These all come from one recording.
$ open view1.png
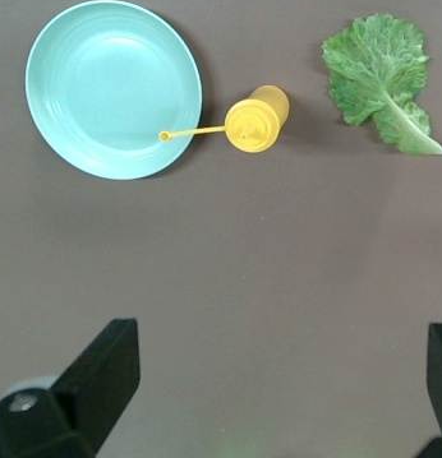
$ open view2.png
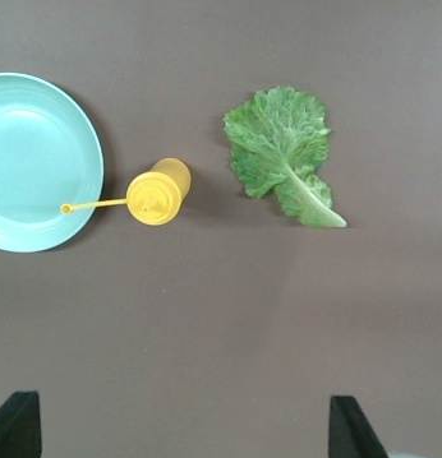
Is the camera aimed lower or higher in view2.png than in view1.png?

higher

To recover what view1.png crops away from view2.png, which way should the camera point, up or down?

up

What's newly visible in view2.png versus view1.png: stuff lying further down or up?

up

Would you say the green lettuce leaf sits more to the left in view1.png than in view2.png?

no

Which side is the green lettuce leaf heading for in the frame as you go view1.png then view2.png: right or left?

left

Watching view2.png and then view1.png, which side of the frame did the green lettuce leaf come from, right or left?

left

